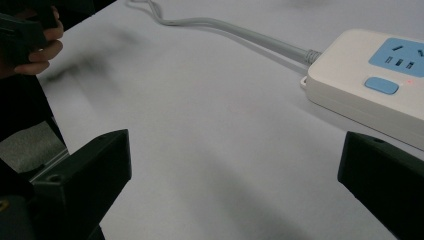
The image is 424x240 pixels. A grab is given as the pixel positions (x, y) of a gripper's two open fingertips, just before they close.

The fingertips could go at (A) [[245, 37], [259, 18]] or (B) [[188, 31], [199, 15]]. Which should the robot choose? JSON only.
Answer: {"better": "B", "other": "slips"}

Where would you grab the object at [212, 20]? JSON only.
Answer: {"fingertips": [[198, 31], [214, 15]]}

